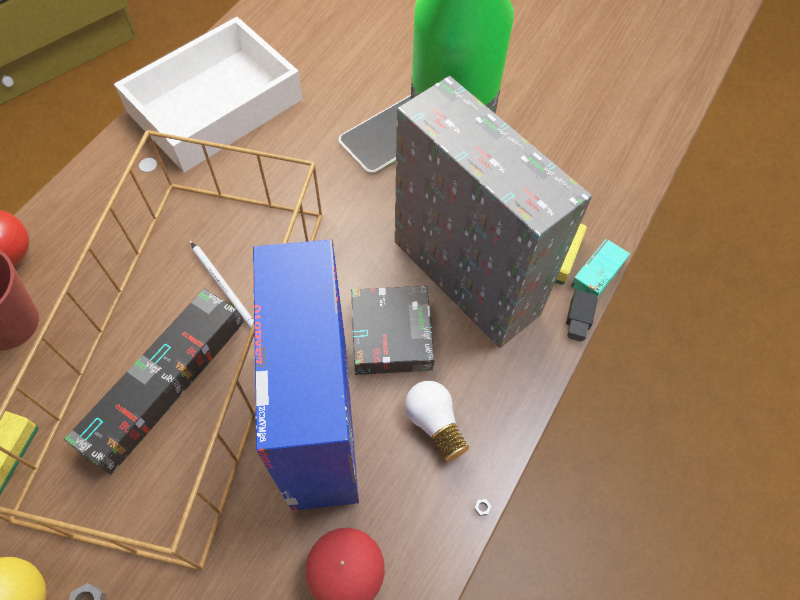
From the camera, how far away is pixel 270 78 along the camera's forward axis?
0.880 m

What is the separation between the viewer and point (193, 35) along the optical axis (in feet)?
7.111

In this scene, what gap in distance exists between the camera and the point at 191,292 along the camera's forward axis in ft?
2.413

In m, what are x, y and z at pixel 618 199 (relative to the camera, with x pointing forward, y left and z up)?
(0.803, -0.254, 0.117)

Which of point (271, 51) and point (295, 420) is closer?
point (295, 420)

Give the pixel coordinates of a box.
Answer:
[155,382]

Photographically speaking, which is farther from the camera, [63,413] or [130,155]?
[130,155]

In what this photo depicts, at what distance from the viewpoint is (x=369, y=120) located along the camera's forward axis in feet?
2.766

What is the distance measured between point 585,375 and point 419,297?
1.047 metres

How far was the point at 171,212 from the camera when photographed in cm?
78.4

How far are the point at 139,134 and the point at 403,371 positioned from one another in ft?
1.454

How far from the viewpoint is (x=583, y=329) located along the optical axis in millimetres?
707

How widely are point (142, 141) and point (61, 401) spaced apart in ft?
0.894

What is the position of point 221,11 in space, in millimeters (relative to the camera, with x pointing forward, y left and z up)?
(2221, 574, 927)

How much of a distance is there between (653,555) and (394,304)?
42.12 inches

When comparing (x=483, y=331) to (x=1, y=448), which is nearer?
(x=1, y=448)

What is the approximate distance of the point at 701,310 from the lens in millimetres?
1735

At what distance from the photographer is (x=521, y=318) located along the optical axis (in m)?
0.679
